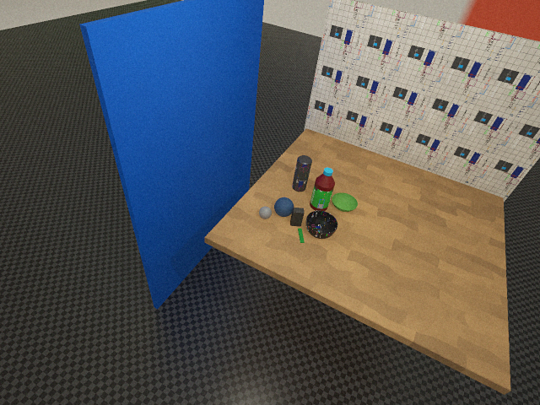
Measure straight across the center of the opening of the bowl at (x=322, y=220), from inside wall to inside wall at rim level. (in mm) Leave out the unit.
99
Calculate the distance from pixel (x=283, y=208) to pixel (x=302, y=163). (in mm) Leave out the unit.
181
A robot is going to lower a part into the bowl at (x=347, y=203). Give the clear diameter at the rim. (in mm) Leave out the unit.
90
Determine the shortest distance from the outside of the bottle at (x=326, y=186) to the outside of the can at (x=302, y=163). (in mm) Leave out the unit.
51
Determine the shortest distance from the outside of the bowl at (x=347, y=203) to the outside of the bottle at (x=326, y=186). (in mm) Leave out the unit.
9
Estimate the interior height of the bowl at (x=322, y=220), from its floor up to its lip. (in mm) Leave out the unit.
42
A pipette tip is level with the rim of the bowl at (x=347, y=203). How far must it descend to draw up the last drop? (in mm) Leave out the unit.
26
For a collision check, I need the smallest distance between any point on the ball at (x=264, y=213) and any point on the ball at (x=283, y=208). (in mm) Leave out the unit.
12
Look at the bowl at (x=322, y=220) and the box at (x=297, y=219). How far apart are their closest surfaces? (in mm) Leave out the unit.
11
